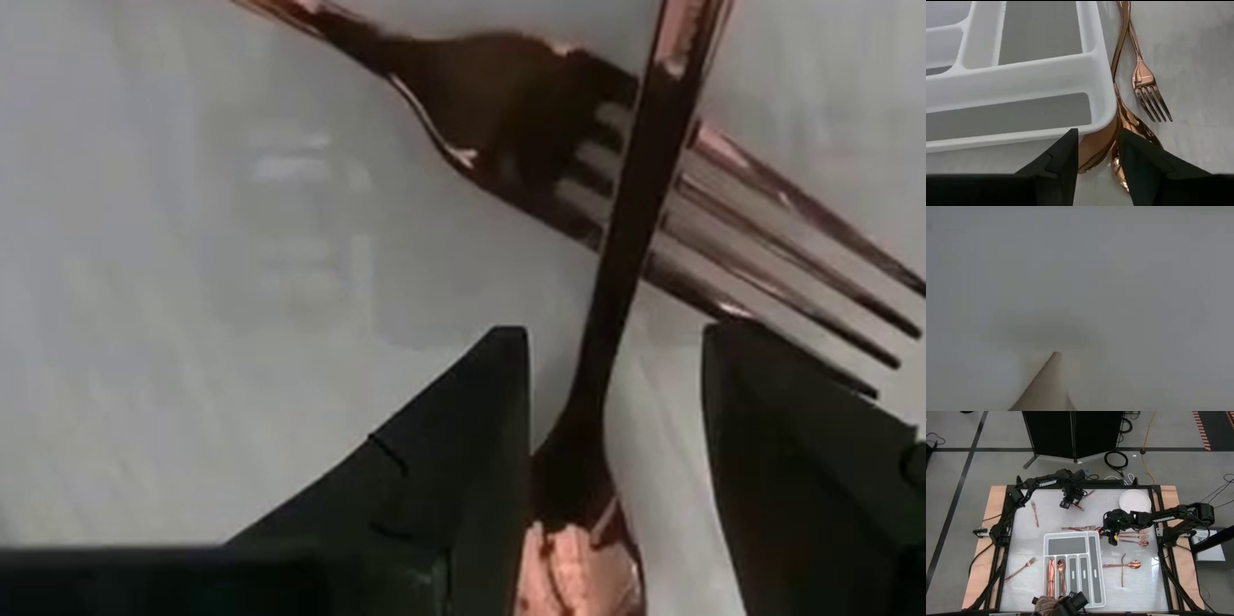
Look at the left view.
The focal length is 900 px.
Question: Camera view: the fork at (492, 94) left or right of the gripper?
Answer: Should be left.

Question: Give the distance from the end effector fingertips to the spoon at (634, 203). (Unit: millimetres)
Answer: It's 23 mm.

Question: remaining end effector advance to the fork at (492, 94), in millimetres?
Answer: Still 19 mm.

